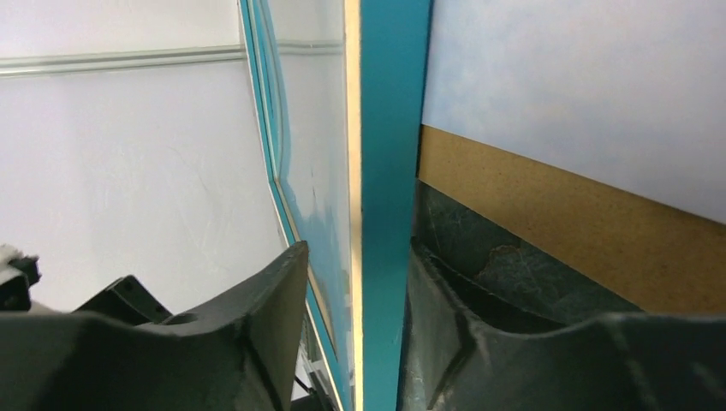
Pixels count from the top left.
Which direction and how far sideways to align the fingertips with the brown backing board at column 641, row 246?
Right by 48 mm
